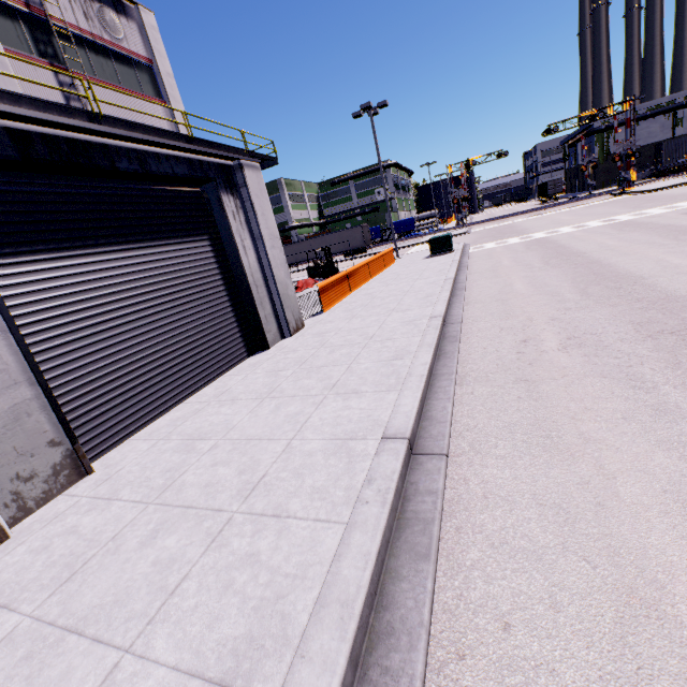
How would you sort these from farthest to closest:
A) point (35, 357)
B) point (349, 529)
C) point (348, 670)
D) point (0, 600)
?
point (35, 357) → point (0, 600) → point (349, 529) → point (348, 670)

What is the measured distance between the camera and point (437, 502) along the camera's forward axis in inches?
128

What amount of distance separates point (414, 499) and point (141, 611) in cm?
244

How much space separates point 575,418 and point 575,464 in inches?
33.5

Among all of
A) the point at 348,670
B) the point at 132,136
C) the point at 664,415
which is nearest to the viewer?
the point at 348,670

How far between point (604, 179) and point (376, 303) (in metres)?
66.4

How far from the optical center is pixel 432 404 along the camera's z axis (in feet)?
16.3

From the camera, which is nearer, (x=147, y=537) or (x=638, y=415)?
(x=147, y=537)

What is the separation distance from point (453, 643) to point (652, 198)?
35.2 meters

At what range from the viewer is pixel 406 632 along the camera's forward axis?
228 cm

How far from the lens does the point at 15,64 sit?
11594 millimetres

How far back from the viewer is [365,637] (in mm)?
2307

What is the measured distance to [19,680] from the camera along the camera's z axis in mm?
2400

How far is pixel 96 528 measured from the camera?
380 cm

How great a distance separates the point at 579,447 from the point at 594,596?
1643 mm

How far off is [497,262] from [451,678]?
15771 millimetres

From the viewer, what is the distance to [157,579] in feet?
9.66

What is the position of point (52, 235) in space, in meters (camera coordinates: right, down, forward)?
(-4.41, -1.63, 5.20)

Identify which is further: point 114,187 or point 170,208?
point 170,208

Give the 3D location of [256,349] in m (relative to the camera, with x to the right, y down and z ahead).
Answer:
(-2.39, 0.16, 9.40)

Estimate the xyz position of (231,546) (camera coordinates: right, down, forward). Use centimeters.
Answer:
(-101, 183, 308)

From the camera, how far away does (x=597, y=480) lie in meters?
3.14
